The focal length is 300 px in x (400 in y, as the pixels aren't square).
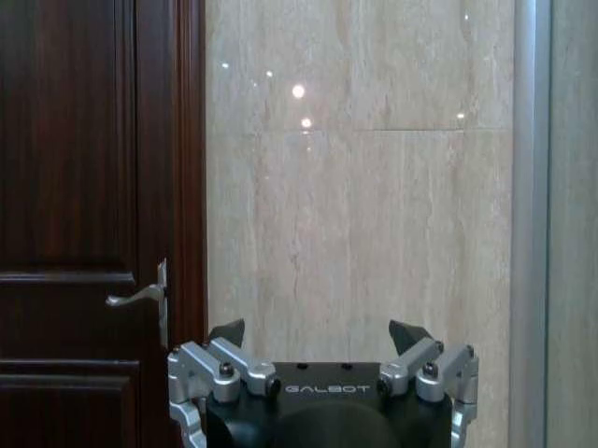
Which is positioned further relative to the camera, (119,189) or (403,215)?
(119,189)

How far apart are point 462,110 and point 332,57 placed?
8.86 inches

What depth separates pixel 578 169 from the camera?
47.6 cm

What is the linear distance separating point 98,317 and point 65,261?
0.375ft

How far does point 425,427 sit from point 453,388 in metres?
0.041

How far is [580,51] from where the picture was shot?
468 millimetres

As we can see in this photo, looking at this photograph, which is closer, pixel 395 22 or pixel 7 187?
pixel 395 22

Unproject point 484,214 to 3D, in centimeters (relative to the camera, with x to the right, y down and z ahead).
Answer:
(30.0, -1.9, 49.5)

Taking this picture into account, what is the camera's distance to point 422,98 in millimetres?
495

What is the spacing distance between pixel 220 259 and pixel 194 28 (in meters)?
0.292

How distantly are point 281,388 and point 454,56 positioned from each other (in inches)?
20.34

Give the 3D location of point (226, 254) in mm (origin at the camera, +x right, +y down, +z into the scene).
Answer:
(-131, 32, 520)

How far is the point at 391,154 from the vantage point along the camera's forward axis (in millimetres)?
500

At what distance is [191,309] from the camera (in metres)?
0.507

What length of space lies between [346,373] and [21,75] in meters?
0.836

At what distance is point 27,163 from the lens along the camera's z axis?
2.086 feet

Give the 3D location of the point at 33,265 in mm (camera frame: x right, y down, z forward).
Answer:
(-581, 58, 643)

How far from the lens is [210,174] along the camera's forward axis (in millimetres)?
516

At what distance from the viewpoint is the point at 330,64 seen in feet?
1.643

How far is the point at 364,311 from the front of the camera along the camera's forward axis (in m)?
0.510

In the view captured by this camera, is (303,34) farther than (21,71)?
No
